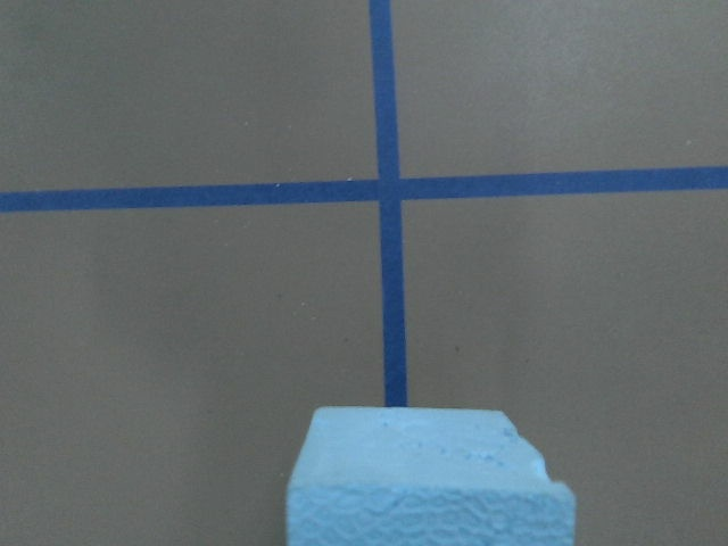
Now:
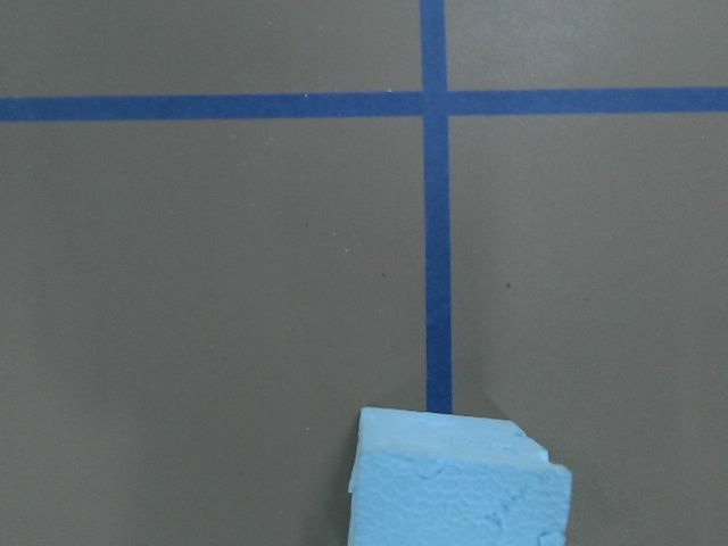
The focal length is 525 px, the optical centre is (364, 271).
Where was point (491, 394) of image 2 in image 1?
hidden
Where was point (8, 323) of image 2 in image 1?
out of view
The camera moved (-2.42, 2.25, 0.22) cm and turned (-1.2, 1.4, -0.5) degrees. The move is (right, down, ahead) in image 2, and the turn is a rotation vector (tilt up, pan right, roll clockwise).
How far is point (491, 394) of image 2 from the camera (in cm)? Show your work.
Same point in image 1: hidden, so can't triangulate
Depth by eye: about 22.7 cm
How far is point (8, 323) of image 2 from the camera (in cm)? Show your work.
Same point in image 1: out of view, so can't triangulate
Depth by eye: about 23.8 cm
